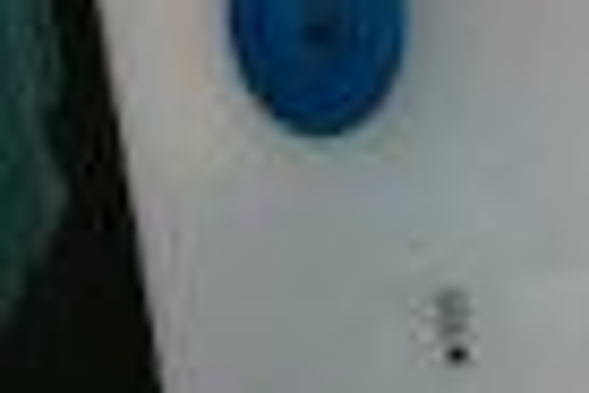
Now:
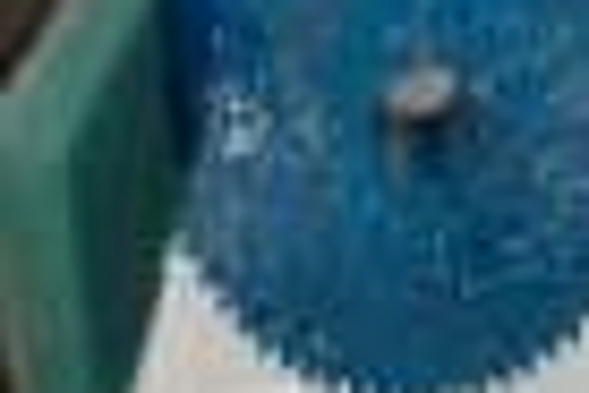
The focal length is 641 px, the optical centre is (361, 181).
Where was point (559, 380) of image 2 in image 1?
out of view
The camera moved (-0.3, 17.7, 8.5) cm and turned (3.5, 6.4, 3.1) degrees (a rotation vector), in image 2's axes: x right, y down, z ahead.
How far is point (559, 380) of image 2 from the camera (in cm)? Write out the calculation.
In image 1: out of view, so can't triangulate
Estimated depth ≈ 22.5 cm
